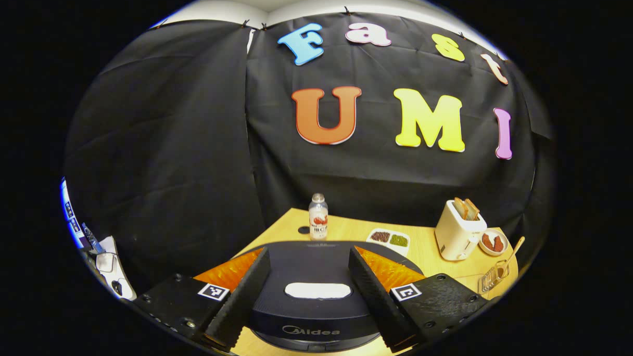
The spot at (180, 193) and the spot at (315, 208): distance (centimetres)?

60.2

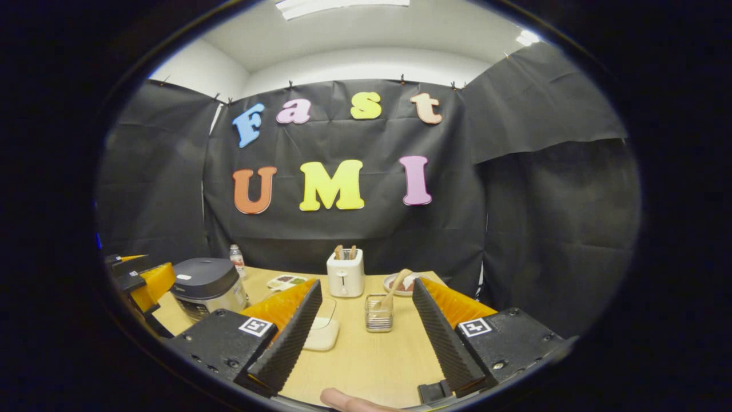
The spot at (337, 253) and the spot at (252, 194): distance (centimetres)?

67.0

